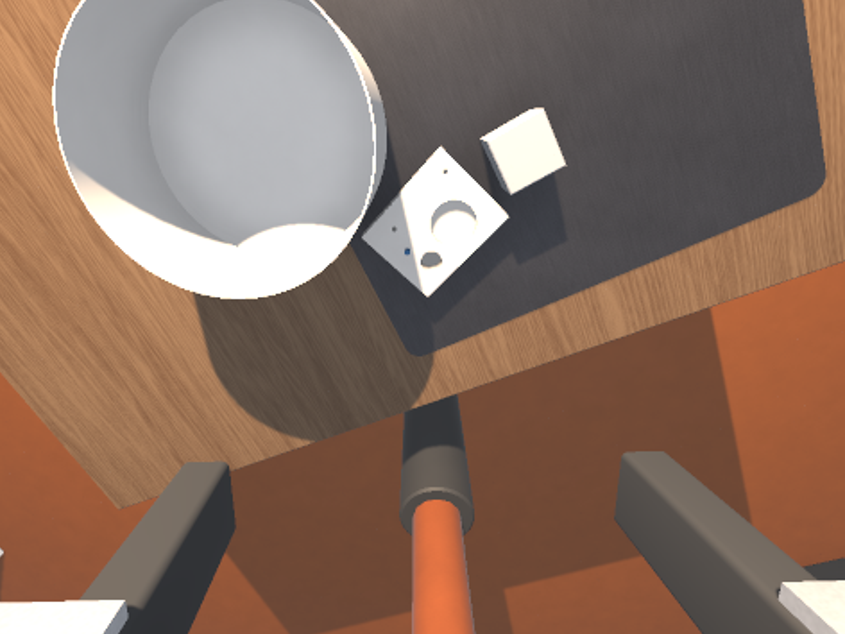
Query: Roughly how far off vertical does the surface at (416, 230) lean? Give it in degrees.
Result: 90°.
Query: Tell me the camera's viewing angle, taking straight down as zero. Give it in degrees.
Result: 22°.
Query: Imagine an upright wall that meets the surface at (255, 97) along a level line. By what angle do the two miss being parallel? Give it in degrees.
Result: 90°.
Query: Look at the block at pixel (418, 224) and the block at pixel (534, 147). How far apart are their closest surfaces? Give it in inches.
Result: 0.5 in.
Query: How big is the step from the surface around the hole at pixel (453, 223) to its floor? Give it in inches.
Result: 0.3 in.
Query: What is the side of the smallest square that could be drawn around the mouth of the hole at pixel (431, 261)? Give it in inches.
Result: 0.8 in.
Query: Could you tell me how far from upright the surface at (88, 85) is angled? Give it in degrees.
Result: 0°.
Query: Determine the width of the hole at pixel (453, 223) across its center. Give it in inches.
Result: 1.6 in.
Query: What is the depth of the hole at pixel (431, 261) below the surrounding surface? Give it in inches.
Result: 0.7 in.
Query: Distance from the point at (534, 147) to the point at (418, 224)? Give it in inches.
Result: 4.4 in.
